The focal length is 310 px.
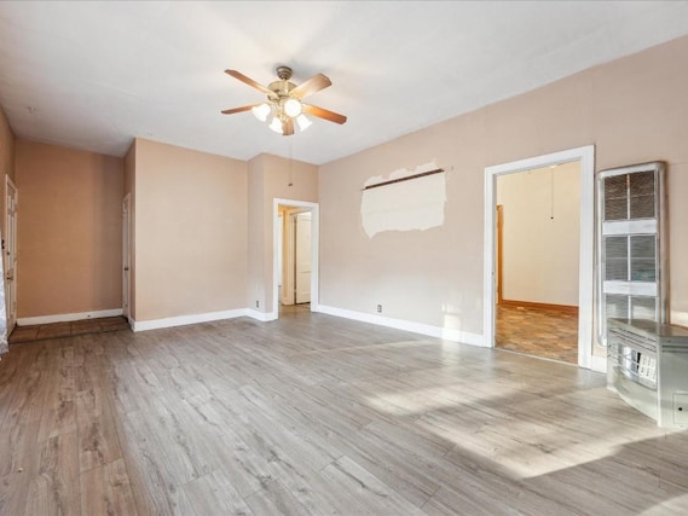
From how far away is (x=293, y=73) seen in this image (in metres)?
2.99

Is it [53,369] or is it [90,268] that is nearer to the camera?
[53,369]

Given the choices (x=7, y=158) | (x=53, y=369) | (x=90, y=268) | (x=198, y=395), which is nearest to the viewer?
(x=198, y=395)

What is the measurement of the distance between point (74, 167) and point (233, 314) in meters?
3.67

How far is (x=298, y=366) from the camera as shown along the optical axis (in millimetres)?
3190

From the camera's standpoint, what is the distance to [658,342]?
2.14 m

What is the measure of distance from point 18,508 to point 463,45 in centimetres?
407

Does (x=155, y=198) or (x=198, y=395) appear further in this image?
(x=155, y=198)

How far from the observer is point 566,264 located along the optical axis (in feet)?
20.3

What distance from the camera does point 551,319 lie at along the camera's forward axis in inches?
212

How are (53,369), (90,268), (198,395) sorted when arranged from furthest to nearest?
(90,268)
(53,369)
(198,395)

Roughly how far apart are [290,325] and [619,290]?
4.09 m

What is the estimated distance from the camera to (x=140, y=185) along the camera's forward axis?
15.1 ft

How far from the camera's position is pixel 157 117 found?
12.9ft

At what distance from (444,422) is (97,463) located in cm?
212

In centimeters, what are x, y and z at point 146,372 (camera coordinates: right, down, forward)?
(-195, 114, 302)

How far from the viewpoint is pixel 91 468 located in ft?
5.45

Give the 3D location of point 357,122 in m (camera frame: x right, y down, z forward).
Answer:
(0.18, -1.84, 4.19)

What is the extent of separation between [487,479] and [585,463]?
0.61 m

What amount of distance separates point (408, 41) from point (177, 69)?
2150mm

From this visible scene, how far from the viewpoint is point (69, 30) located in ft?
7.93

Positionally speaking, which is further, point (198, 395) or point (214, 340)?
point (214, 340)

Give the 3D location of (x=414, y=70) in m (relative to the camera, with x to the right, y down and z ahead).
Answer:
(0.68, -1.82, 3.00)
